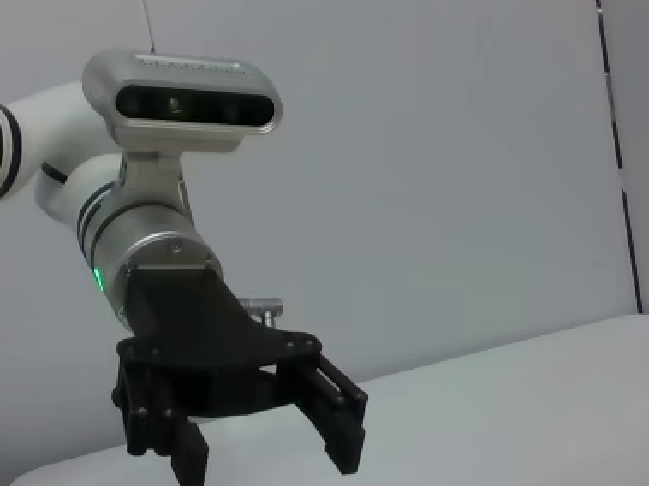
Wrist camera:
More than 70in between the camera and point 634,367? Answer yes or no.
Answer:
no
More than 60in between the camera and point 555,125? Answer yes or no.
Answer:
no
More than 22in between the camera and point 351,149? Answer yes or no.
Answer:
yes
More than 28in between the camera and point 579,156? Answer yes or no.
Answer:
yes
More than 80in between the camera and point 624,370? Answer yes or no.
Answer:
no
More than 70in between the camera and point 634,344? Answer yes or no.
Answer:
no
